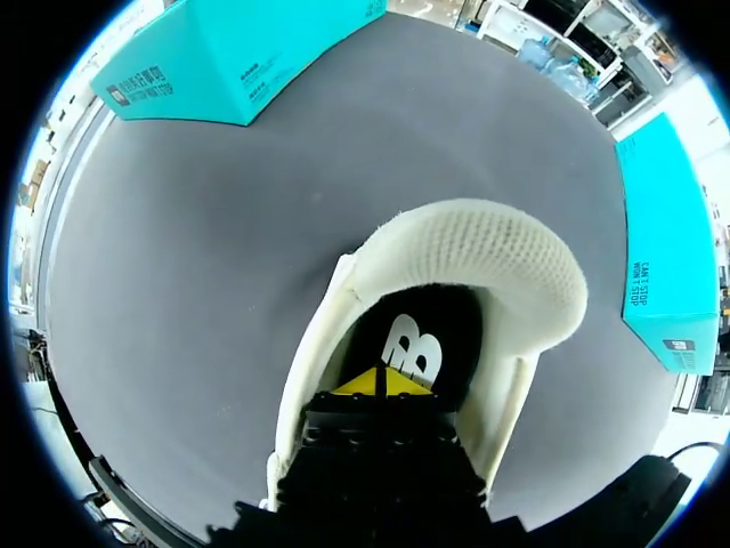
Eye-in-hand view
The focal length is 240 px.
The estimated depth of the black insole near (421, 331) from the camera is 115 mm.
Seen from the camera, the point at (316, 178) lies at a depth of 150 mm.
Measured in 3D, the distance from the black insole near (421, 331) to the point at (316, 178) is 120 mm.
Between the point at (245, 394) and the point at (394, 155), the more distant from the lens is the point at (394, 155).
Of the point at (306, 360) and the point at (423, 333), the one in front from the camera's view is the point at (306, 360).
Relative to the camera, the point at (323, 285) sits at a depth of 144 mm.
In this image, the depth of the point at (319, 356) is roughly 73 mm.
